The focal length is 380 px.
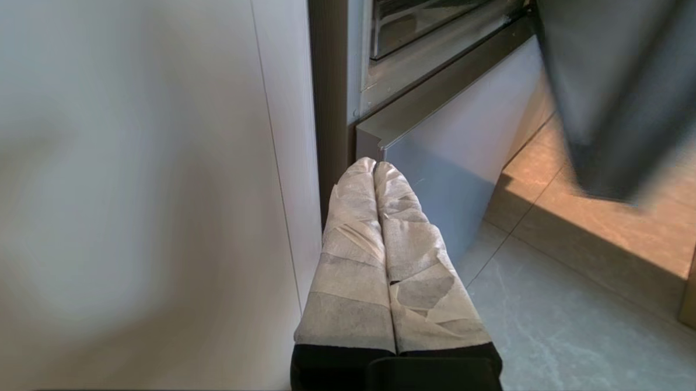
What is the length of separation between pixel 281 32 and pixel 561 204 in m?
1.44

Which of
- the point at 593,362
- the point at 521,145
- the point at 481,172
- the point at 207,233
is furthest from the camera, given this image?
the point at 521,145

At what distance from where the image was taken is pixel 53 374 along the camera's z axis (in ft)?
1.16

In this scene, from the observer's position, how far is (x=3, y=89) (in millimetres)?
223

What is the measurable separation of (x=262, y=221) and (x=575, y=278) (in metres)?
1.17

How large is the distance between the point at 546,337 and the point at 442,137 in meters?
0.84

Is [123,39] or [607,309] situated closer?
[123,39]

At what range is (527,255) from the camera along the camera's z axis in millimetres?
1319

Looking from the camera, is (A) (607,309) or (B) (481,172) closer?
(B) (481,172)

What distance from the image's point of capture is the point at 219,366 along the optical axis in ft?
1.93

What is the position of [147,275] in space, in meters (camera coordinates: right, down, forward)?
(-0.205, 0.081, 0.383)

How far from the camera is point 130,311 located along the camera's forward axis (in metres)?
0.39

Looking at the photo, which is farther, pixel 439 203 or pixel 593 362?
pixel 593 362

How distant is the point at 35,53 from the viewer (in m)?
0.23

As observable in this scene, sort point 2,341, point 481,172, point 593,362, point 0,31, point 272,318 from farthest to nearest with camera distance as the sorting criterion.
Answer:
point 593,362, point 481,172, point 272,318, point 2,341, point 0,31

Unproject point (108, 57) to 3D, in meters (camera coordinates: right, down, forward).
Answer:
(-0.165, -0.095, 0.257)

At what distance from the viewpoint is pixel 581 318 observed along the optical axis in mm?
1167

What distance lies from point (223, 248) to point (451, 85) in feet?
1.33

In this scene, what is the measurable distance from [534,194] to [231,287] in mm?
1346

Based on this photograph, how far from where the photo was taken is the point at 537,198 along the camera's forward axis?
4.923 feet

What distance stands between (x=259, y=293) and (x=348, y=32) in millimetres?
387

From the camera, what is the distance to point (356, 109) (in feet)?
1.62

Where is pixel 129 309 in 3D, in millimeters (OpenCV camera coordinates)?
(-227, 118, 388)
